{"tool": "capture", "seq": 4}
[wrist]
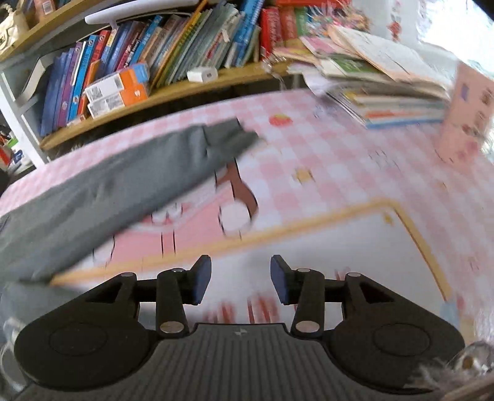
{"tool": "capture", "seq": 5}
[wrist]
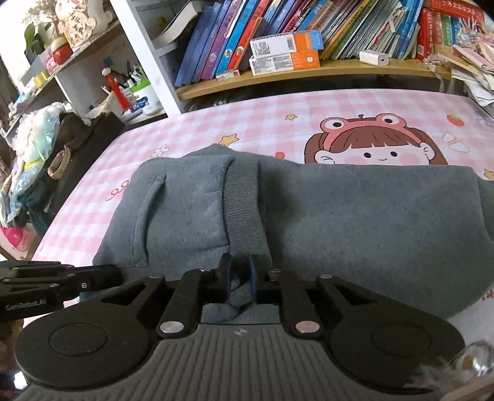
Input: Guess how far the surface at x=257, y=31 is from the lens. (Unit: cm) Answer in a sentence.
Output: I'd estimate 40.2 cm.
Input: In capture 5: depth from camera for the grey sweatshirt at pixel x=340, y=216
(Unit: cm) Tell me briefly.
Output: About 18.6 cm.
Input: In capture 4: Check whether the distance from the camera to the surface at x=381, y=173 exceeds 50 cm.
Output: No.
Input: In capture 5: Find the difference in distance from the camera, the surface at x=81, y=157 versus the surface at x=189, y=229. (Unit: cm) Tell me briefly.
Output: 29.6 cm behind.
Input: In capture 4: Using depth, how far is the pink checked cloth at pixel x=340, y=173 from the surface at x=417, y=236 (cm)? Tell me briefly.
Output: Around 12.2 cm.
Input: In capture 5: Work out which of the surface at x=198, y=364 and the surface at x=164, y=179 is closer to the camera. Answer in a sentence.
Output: The surface at x=198, y=364 sits closer.
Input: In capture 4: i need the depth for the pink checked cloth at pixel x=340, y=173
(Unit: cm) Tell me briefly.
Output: Approximately 26.2 cm.
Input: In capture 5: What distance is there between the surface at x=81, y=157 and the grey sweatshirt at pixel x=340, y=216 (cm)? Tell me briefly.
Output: Looks like 58.2 cm.
